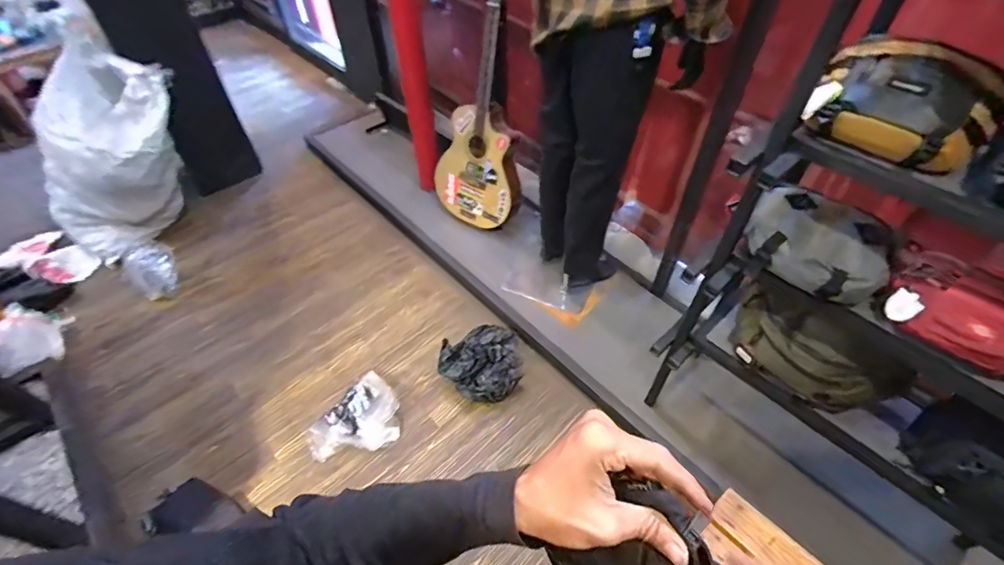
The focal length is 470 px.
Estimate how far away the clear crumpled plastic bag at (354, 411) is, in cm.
155.3
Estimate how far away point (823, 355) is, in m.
1.002
